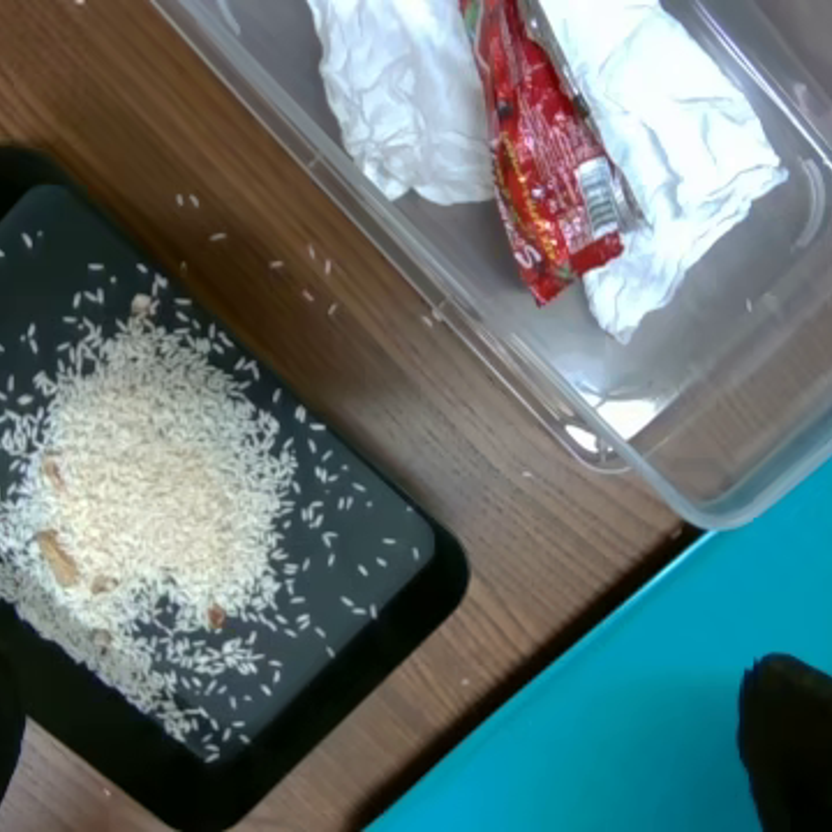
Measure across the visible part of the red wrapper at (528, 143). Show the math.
True size ~ 4.0 cm
Endpoints: (495, 154), (588, 126)
Apparent size = sqrt((588 - 495)**2 + (154 - 126)**2) = 97 px
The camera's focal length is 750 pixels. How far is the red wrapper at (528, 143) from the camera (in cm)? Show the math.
Distance = focal length * true size / apparent size = 750 * 4.0 / 97 = 30.9 cm
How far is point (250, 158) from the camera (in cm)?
33.6
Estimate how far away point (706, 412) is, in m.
0.356
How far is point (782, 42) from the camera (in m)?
0.331
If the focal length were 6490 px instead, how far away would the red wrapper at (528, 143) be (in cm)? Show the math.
Distance = focal length * true size / apparent size = 6490 * 4.0 / 97 = 267.6 cm
